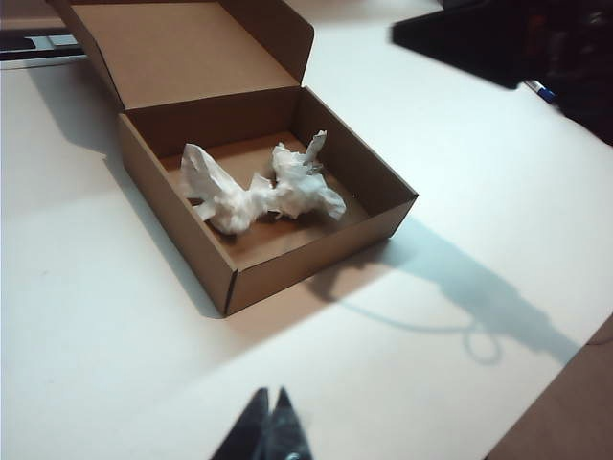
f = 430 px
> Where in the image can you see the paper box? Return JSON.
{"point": [316, 244]}
